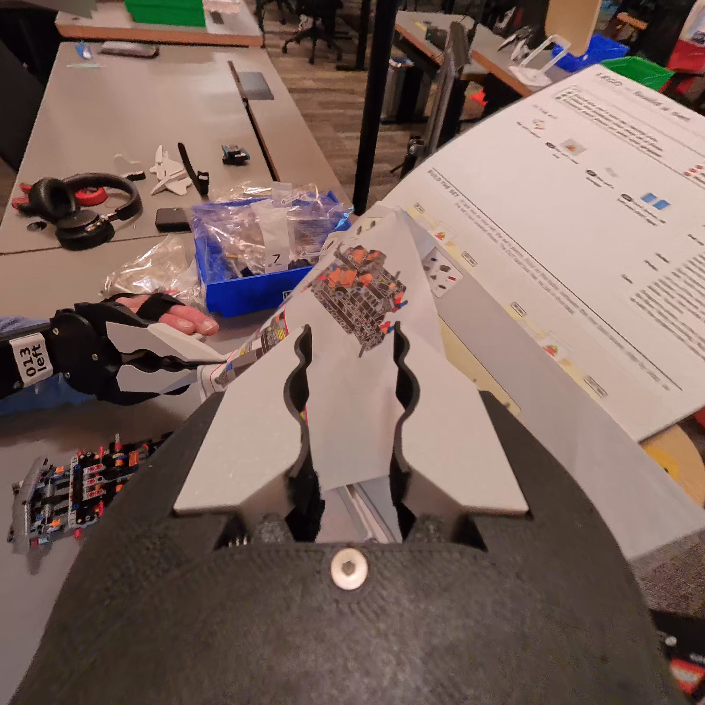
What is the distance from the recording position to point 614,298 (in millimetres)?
216

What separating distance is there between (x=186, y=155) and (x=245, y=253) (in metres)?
0.456

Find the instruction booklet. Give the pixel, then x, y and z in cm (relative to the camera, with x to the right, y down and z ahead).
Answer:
(359, 291), at (0.5, -4.5, 22.7)

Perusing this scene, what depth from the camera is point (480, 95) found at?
2.772 metres

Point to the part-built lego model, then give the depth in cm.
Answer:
[72,489], 37.9 cm

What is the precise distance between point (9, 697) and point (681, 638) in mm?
594

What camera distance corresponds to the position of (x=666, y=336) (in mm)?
200

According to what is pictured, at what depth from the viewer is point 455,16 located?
7.900 feet

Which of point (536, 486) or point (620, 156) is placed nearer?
point (536, 486)

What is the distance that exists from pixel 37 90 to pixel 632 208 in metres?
1.551

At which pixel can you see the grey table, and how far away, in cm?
(117,121), 91.8 cm

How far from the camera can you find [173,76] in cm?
112.4

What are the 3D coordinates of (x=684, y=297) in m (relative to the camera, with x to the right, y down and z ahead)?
(0.220, -0.036, 0.205)

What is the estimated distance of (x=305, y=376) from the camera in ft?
0.352

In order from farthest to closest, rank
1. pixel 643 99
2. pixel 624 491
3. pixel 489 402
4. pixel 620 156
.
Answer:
pixel 643 99, pixel 620 156, pixel 624 491, pixel 489 402

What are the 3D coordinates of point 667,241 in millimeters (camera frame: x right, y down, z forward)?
(224, -79, 221)

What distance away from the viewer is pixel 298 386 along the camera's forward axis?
10.2cm

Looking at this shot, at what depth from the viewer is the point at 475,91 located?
3196mm

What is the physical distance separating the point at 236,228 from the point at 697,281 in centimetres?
63.0

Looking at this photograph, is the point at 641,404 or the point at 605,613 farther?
the point at 641,404
